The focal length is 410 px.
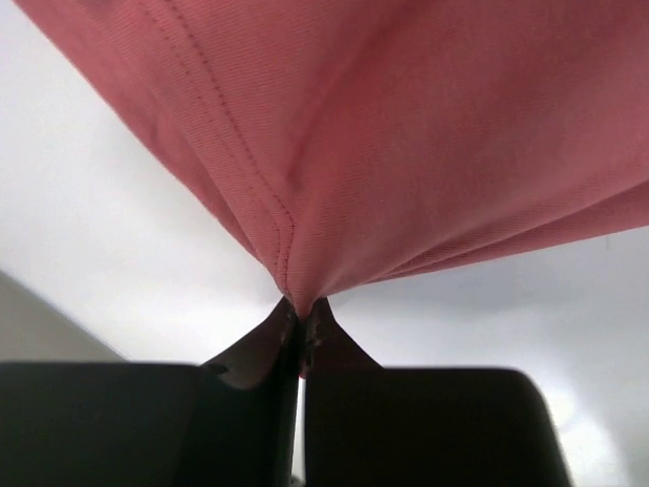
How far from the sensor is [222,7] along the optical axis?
0.10 metres

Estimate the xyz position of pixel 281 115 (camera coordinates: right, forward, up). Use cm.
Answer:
(-1.2, 11.2, 3.5)

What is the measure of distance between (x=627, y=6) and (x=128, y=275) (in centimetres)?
17.9

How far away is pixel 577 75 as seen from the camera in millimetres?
92

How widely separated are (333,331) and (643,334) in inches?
4.75

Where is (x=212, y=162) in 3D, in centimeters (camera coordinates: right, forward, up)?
(-3.3, 12.2, 2.4)

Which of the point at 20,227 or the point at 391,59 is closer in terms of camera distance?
the point at 391,59

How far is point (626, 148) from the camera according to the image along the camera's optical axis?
9.9cm

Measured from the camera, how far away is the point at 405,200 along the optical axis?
11.5cm

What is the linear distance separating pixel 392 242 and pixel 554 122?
0.05 meters

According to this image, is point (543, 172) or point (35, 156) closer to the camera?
point (543, 172)

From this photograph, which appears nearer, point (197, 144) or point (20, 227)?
point (197, 144)

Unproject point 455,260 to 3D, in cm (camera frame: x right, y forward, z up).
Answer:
(4.2, 13.2, -0.6)

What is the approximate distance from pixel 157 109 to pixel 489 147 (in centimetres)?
9.1

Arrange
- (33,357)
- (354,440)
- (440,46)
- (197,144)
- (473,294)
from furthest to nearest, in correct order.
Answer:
(33,357) → (473,294) → (197,144) → (440,46) → (354,440)

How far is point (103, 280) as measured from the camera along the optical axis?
0.579 feet

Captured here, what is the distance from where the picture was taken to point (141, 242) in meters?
0.16

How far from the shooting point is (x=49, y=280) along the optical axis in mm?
183

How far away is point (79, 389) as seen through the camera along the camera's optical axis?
0.107 feet

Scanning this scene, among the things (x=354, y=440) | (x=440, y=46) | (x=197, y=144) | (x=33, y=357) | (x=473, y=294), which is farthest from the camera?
(x=33, y=357)

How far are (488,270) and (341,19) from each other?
9.0 cm

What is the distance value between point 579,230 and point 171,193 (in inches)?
5.01

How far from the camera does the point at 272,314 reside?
11.2 cm
